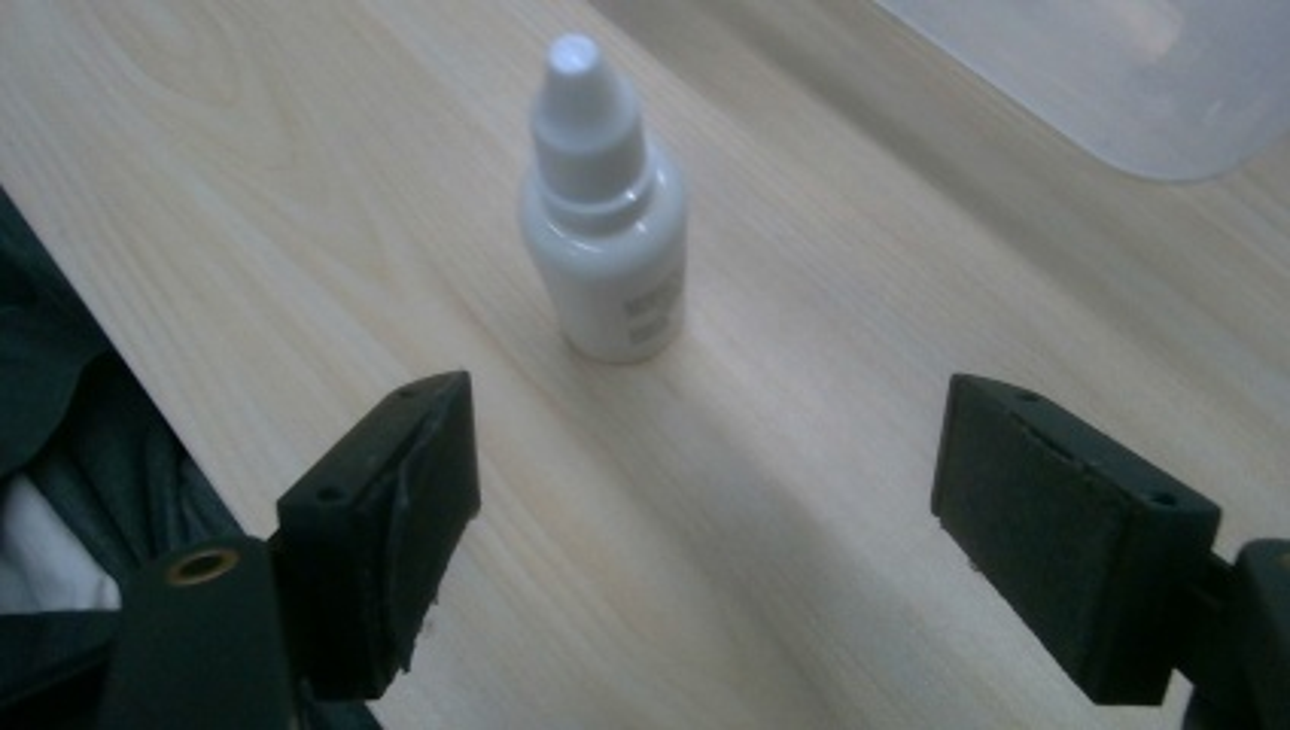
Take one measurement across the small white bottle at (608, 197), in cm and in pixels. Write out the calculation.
Physical span ≈ 2.7 cm
Edges: (525, 195), (683, 200)
Apparent span = √((683 - 525)² + (200 - 195)²) = 158 px
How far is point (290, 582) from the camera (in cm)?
6.5
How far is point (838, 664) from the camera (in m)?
0.137
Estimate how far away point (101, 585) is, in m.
0.232
